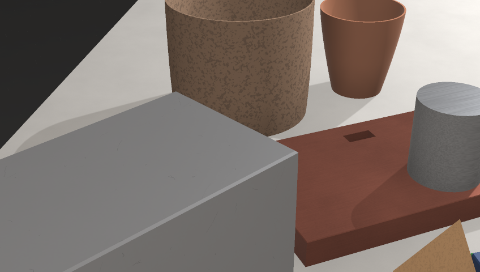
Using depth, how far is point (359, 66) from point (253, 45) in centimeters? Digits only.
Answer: 13.2
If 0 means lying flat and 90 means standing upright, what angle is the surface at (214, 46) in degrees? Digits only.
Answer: 90
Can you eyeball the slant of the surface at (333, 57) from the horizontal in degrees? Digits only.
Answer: 79
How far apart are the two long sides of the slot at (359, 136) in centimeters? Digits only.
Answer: 1.1
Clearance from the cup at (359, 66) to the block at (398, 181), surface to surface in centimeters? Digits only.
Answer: 6.4
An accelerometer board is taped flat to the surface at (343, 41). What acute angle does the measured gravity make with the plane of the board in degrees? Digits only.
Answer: 9
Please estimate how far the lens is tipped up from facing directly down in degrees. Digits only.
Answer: 61
